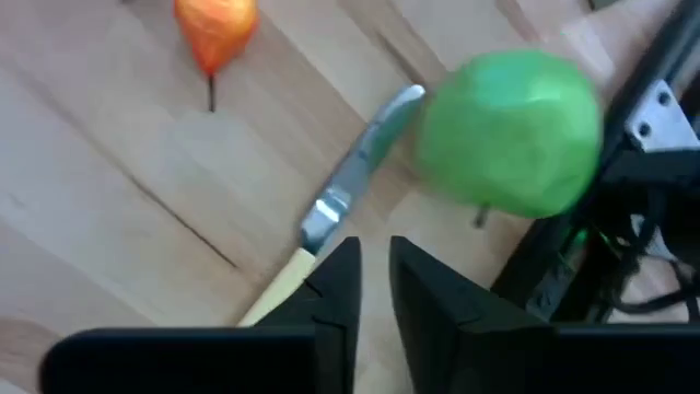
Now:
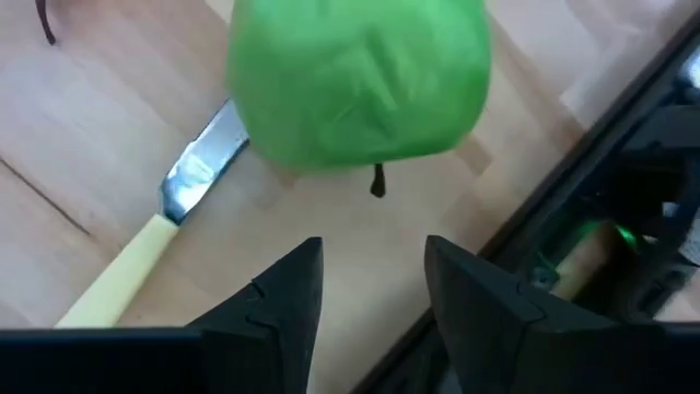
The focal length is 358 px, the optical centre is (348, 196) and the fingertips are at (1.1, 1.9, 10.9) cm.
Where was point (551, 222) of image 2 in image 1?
[563, 232]
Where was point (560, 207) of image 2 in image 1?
[567, 222]
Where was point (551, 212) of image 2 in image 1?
[563, 225]
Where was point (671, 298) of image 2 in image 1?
[632, 279]
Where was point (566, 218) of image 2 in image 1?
[571, 229]
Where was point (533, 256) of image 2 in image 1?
[556, 256]
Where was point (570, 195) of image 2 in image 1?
[572, 213]
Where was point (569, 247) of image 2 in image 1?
[574, 249]
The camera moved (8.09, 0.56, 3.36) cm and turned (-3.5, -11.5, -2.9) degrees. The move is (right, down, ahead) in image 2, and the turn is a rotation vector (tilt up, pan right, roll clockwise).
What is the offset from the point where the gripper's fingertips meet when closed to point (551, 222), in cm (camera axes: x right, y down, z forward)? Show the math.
Match in image 1: (563, 232)
Lens distortion: small
Without the rotation = (563, 232) rotated by (3.5, 11.5, 2.9) degrees = (672, 228)
Disparity in x = 672 − 551 = 121 px
Pixels from centre = 672 − 348 = 324 px
Depth = (focal length × move right − pixels from centre × move ahead) / disparity = (358 × 8.09 − 324 × 3.36) / 121 = (2896.22 − 1088.64) / 121 = 1807.58 / 121 = 14.9 cm
Right of the camera = (x − centre x) × depth / focal length = (551 − 348) × 14.9 / 358 = 8.4 cm
Down from the camera = (y − centre y) × depth / focal length = (222 − 196) × 14.9 / 358 = 1.1 cm
From the fingertips = (right, down, depth) − fingertips = (8.4, 1.1, 14.9) − (1.1, 1.9, 10.9) = (7.3, -0.8, 4.0) cm
Between the fingers? no
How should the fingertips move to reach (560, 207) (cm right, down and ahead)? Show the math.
Match in image 1: (567, 222)
Lens distortion: small
Without the rotation = (567, 222) rotated by (3.5, 11.5, 2.9) degrees = (679, 217)
Disparity in x = 679 − 560 = 119 px
Pixels from centre = 679 − 348 = 331 px
Depth = (focal length × move right − pixels from centre × move ahead) / disparity = (358 × 8.09 − 331 × 3.36) / 119 = (2896.22 − 1112.16) / 119 = 1784.06 / 119 = 15.0 cm
Right of the camera = (x − centre x) × depth / focal length = (560 − 348) × 15.0 / 358 = 8.9 cm
Down from the camera = (y − centre y) × depth / focal length = (207 − 196) × 15.0 / 358 = 0.5 cm
From the fingertips = (right, down, depth) − fingertips = (8.9, 0.5, 15.0) − (1.1, 1.9, 10.9) = (7.8, -1.4, 4.1) cm
Between the fingers? no
